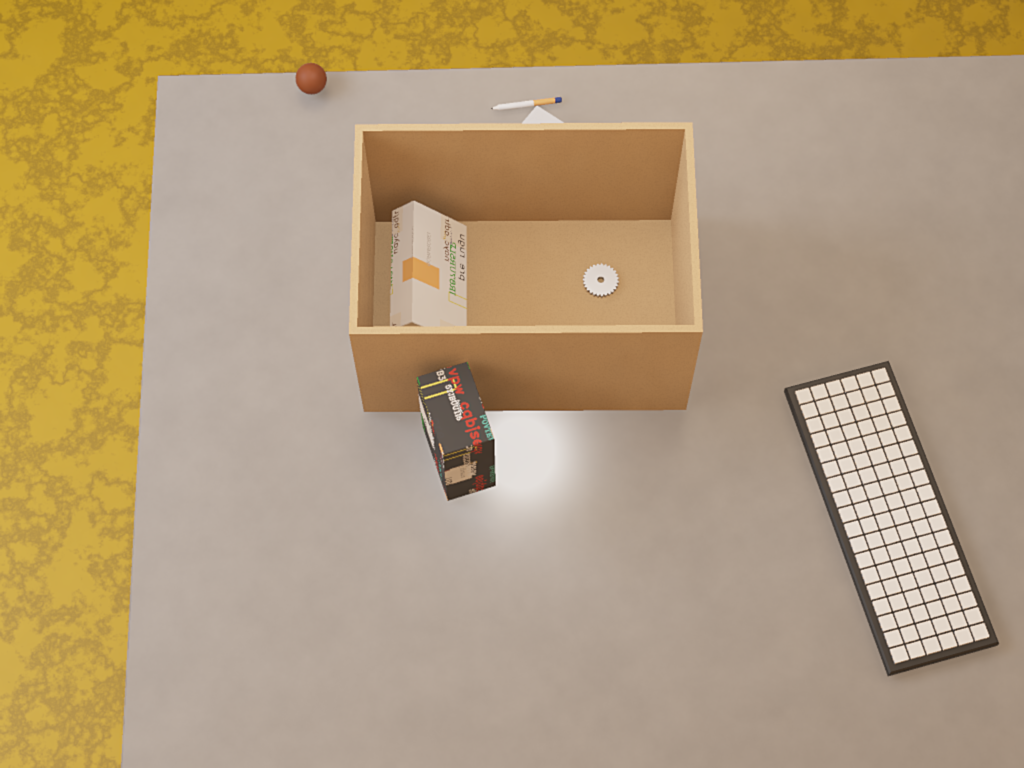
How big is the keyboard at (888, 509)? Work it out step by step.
Physical size ≈ 35.6 cm
Edge pixels: (839, 374), (943, 660)
Size in pixels = sqrt((943 - 839)^2 + (660 - 374)^2) = 304 px
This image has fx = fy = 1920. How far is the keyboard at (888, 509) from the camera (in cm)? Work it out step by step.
Distance from the camera = focal length * physical size / size in pixels = 1920 * 35.6 / 304 = 224.8 cm
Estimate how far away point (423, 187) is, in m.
2.28
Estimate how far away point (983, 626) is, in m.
2.14
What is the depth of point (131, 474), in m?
2.99
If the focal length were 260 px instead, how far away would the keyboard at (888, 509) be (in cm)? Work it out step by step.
Distance from the camera = focal length * physical size / size in pixels = 260 * 35.6 / 304 = 30.4 cm
